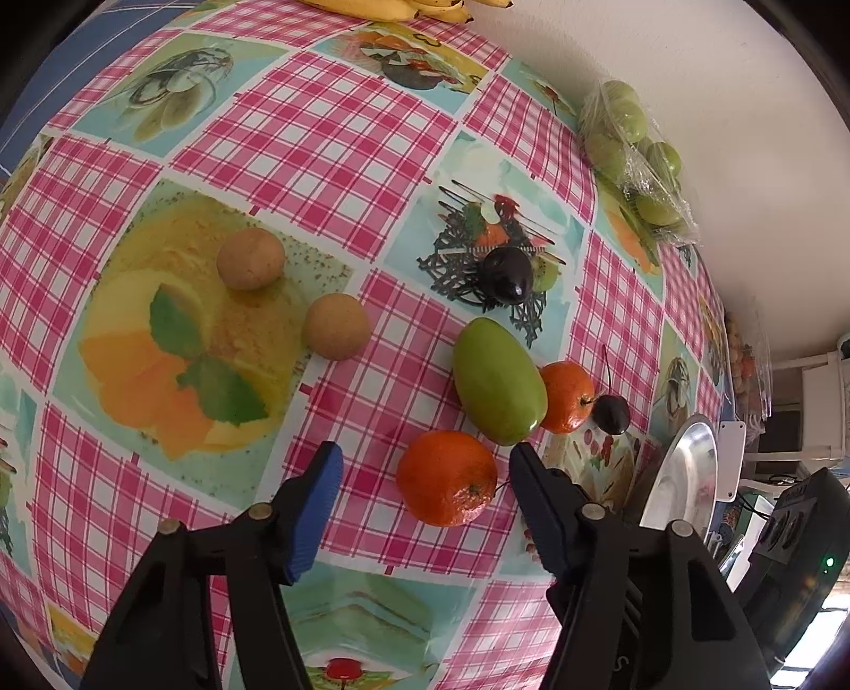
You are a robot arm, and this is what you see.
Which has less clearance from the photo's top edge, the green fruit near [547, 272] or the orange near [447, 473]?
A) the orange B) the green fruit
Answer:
B
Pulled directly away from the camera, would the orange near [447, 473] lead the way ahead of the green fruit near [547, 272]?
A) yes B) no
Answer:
B
